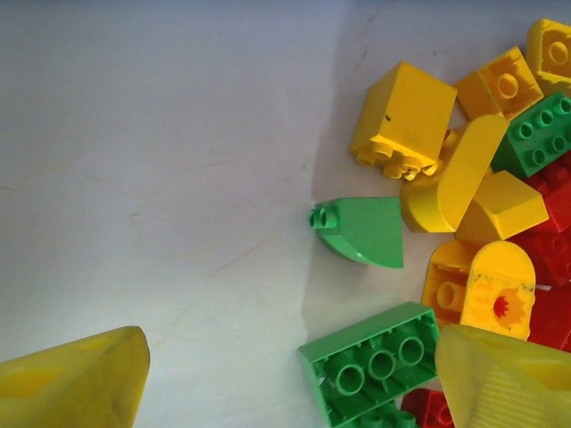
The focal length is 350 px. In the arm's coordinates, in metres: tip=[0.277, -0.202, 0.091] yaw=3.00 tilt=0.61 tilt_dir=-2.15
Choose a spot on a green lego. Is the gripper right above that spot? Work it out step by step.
Green lego: pixel (538, 135)
Spot straight below the gripper: (247, 302)
Gap right in the picture ≈ 0.158 m
Gap up in the picture ≈ 0.084 m
Picture right, in the arm's axes = (cos(yaw), sin(yaw)) = (cos(3.00), sin(3.00)) = (-0.990, 0.141)
Picture up, in the arm's axes = (-sin(yaw), cos(yaw)) = (-0.141, -0.990)
Move = gap right × picture right + gap up × picture up = 0.158 × (-0.990, 0.141) + 0.084 × (-0.141, -0.990) = (-0.168, -0.061) m
New position = tip + move = (0.277, -0.202) + (-0.168, -0.061) = (0.109, -0.263) m
Length of the move = √((-0.168)² + (-0.061)²) = 0.179 m
Lined up (within 0.02 m)? 0.179 ≥ 0.02, so no
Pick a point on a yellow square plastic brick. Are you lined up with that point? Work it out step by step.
Yellow square plastic brick: pixel (407, 107)
Spot straight below the gripper: (247, 302)
Gap right in the picture ≈ 0.068 m
Gap up in the picture ≈ 0.088 m
Picture right, in the arm's axes = (cos(yaw), sin(yaw)) = (cos(3.00), sin(3.00)) = (-0.990, 0.141)
Picture up, in the arm's axes = (-sin(yaw), cos(yaw)) = (-0.141, -0.990)
Move = gap right × picture right + gap up × picture up = 0.068 × (-0.990, 0.141) + 0.088 × (-0.141, -0.990) = (-0.080, -0.078) m
New position = tip + move = (0.277, -0.202) + (-0.080, -0.078) = (0.197, -0.280) m
Length of the move = √((-0.080)² + (-0.078)²) = 0.112 m
Lined up (within 0.02 m)? 0.112 ≥ 0.02, so no
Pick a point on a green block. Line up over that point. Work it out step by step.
Green block: pixel (376, 360)
Spot straight below the gripper: (247, 302)
Gap right in the picture ≈ 0.059 m
Gap up in the picture ≈ -0.028 m
Picture right, in the arm's axes = (cos(yaw), sin(yaw)) = (cos(3.00), sin(3.00)) = (-0.990, 0.141)
Picture up, in the arm's axes = (-sin(yaw), cos(yaw)) = (-0.141, -0.990)
Move = gap right × picture right + gap up × picture up = 0.059 × (-0.990, 0.141) + (-0.028) × (-0.141, -0.990) = (-0.054, 0.036) m
New position = tip + move = (0.277, -0.202) + (-0.054, 0.036) = (0.223, -0.166) m
Length of the move = √((-0.054)² + 0.036²) = 0.065 m
Lined up before the move (within 0.02 m)? 0.065 ≥ 0.02, so no
